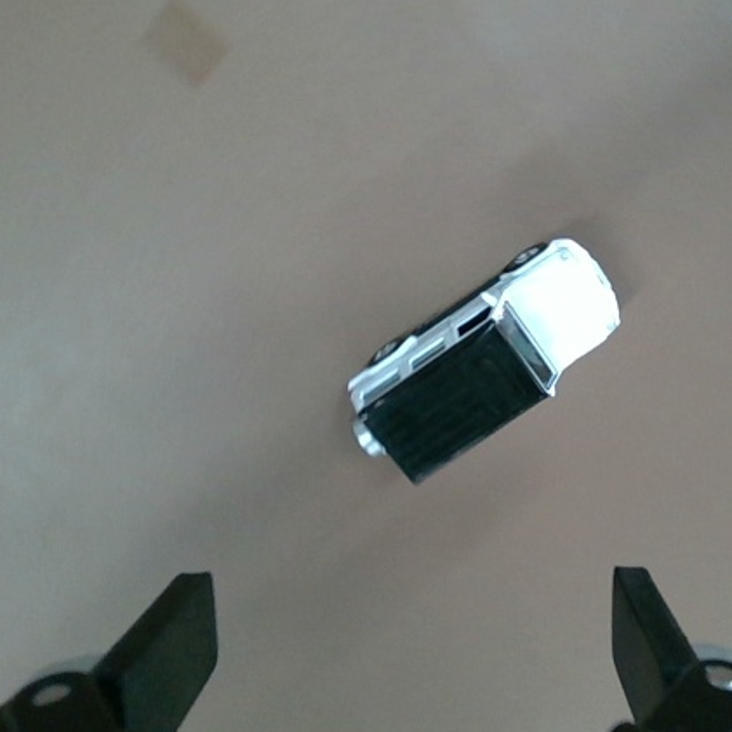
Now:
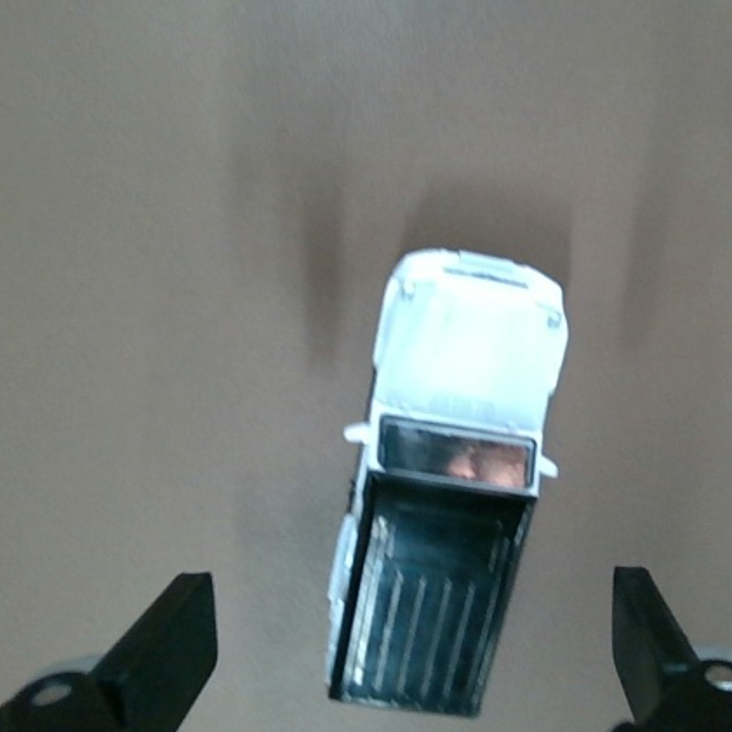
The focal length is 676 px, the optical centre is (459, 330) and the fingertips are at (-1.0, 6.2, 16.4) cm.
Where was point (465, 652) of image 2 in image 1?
[443, 444]
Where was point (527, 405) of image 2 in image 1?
[562, 357]
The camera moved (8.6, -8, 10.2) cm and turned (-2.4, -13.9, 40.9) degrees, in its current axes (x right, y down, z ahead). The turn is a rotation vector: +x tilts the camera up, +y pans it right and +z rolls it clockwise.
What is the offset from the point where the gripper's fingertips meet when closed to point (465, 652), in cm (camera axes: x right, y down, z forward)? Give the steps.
Same point in image 1: (443, 444)
Lens distortion: small
Corrected for the turn = (443, 444) rotated by (2.4, 13.9, -40.9) degrees = (667, 345)
Shift in y = 345 − 652 = -307 px
Pixels from centre = 345 − 330 = 15 px
Depth = (focal length × move down − pixels from centre × move ahead) ÷ shift = (676 × (-8) − 15 × 10.2) ÷ (-307) = (-5408 − 153) ÷ (-307) = -5561 ÷ (-307) = 18.1 cm
Right of the camera = (x − centre x) × depth ÷ focal length = (465 − 459) × 18.1 ÷ 676 = 0.2 cm
Down from the camera = (y − centre y) × depth ÷ focal length = (652 − 330) × 18.1 ÷ 676 = 8.6 cm
From the fingertips = (right, down, depth) − fingertips = (0.2, 8.6, 18.1) − (-1.0, 6.2, 16.4) = (1.2, 2.4, 1.7) cm
Between the fingers? no
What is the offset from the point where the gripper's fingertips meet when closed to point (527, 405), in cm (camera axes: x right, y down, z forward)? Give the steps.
Same point in image 1: (562, 357)
Lens distortion: small
Corrected for the turn = (562, 357) rotated by (2.4, 13.9, -40.9) degrees = (707, 194)
Shift in y = 194 − 405 = -211 px
Pixels from centre = 194 − 330 = -136 px
Depth = (focal length × move down − pixels from centre × move ahead) ÷ shift = (676 × (-8) − (-136) × 10.2) ÷ (-211) = (-5408 − (-1387.2)) ÷ (-211) = -4020.8 ÷ (-211) = 19.1 cm
Right of the camera = (x − centre x) × depth ÷ focal length = (527 − 459) × 19.1 ÷ 676 = 1.9 cm
Down from the camera = (y − centre y) × depth ÷ focal length = (405 − 330) × 19.1 ÷ 676 = 2.1 cm
From the fingertips = (right, down, depth) − fingertips = (1.9, 2.1, 19.1) − (-1.0, 6.2, 16.4) = (2.9, -4.1, 2.7) cm
Between the fingers? no
